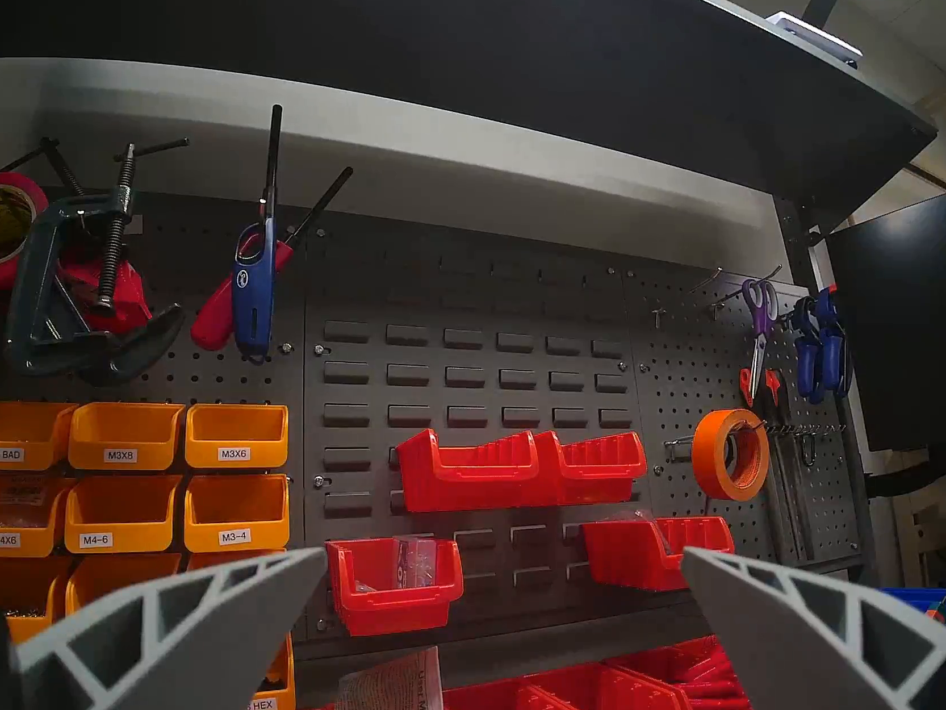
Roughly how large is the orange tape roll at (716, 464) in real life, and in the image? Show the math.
Actual size ~ 11.3 cm
Edge pixels: (731, 409), (731, 500)
Apparent size = 500 - 409 = 91 px
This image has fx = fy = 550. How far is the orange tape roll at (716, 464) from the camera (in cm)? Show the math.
Depth = focal length * actual size / apparent size = 550 * 11.3 / 91 = 68.3 cm
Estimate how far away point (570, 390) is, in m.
0.752
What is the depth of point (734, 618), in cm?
9.3
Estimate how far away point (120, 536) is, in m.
0.443
